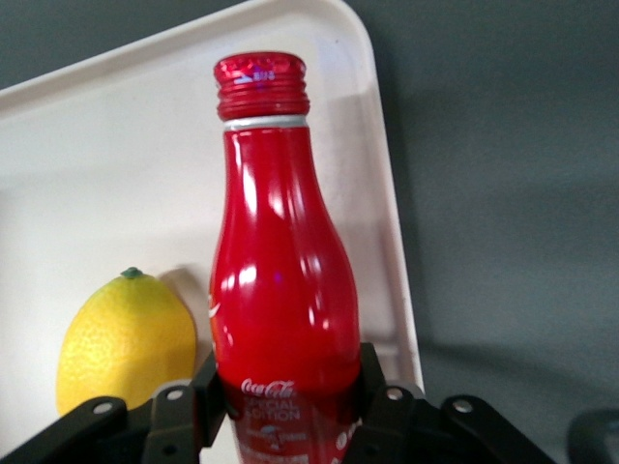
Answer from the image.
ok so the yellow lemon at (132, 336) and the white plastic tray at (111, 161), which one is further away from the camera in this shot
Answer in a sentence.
Measured from the camera, the farther of the yellow lemon at (132, 336) and the white plastic tray at (111, 161) is the white plastic tray.
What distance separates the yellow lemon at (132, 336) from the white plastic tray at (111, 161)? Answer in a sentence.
The white plastic tray at (111, 161) lies at a distance from the yellow lemon at (132, 336) of about 10.1 cm.
